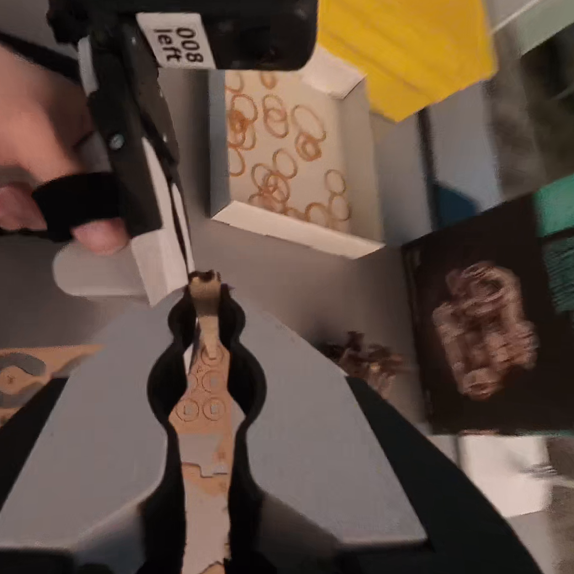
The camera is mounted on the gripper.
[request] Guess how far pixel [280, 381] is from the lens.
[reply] 9.4 cm
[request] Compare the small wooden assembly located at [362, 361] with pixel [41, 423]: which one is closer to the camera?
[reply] Pixel [41, 423]
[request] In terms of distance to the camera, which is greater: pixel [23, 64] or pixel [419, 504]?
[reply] Pixel [23, 64]
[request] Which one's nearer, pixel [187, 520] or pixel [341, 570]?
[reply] Pixel [341, 570]
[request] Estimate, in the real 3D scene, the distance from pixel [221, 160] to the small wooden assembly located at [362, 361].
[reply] 19.0 cm
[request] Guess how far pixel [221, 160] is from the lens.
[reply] 34.5 cm
